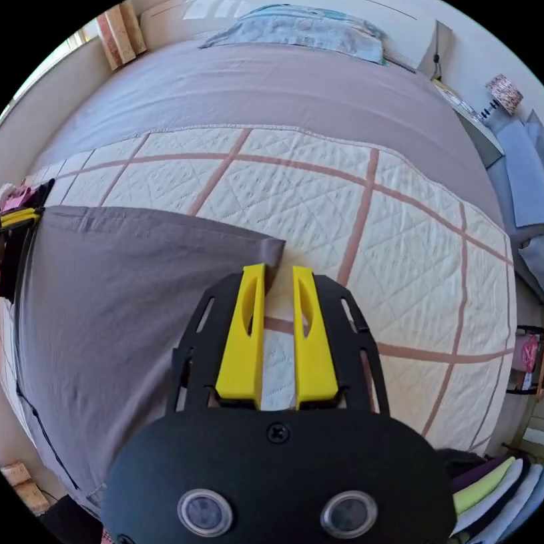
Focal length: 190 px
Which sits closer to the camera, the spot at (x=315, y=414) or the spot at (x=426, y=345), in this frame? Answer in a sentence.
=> It's the spot at (x=315, y=414).
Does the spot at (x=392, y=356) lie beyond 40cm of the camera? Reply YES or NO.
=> NO
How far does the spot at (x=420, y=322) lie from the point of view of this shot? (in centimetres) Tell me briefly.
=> Approximately 16.9cm.
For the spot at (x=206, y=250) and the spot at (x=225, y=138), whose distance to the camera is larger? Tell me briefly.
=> Probably the spot at (x=225, y=138).
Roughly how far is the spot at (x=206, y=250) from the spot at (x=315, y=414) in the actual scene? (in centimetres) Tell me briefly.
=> 19.0cm or so.
